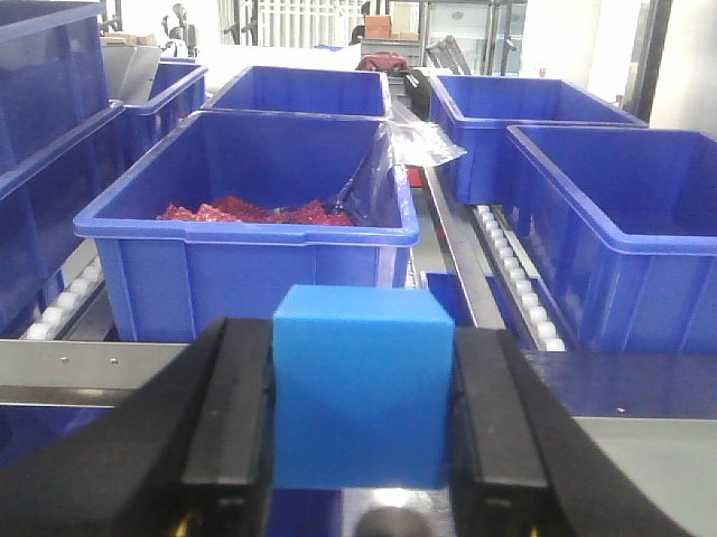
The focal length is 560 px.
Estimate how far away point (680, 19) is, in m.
1.195
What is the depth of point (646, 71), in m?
1.272
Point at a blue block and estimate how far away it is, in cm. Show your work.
Position in the image: (361, 386)
Opposite edges: (363, 288), (363, 486)
Size in the image = 486 − 288 = 198 px
Physical size ≈ 3.9 cm
Distance from the camera = focal length × physical size / size in the image = 560 × 3.9 / 198 = 11.0 cm
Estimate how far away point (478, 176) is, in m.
1.044
